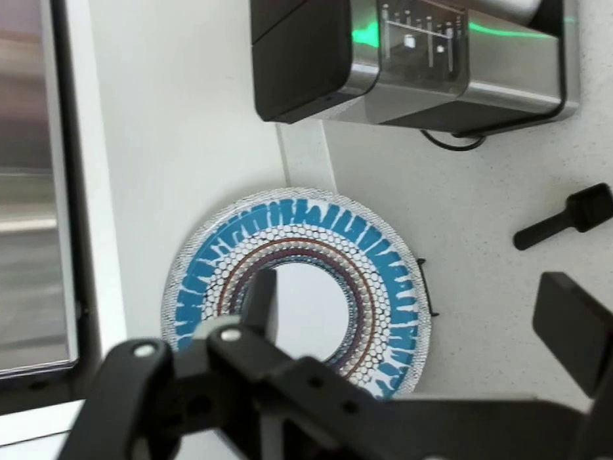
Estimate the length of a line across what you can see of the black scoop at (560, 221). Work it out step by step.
Real span ≈ 13.8 cm
Edge pixels: (514, 245), (612, 196)
Span in pixels = √((612 - 514)² + (245 - 196)²) = 110 px
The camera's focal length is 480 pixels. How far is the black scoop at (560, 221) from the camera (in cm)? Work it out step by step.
Distance from the camera = focal length × real span / span in pixels = 480 × 13.8 / 110 = 60.2 cm
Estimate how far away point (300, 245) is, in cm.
81.8
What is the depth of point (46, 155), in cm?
39.8
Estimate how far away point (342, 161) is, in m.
0.979
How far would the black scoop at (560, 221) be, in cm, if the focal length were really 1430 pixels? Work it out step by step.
Distance from the camera = focal length × real span / span in pixels = 1430 × 13.8 / 110 = 179.4 cm
